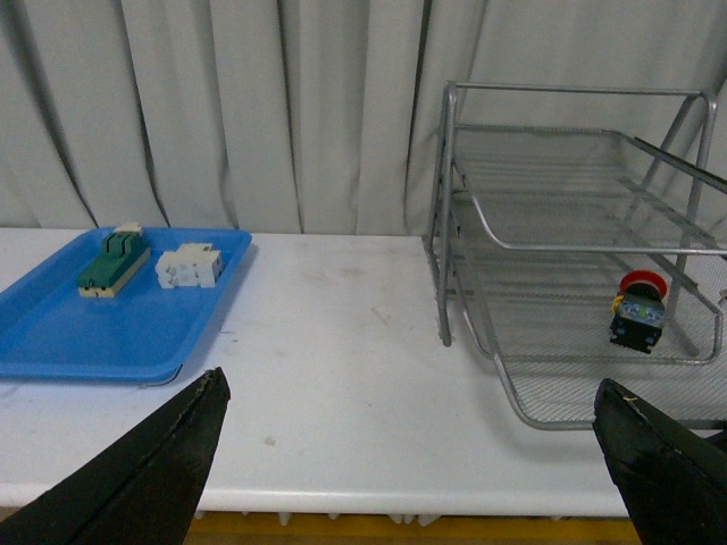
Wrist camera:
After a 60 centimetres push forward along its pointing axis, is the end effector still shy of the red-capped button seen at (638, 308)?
No.
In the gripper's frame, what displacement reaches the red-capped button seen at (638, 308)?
Right 0.223 metres, then down 0.140 metres, then forward 0.237 metres.
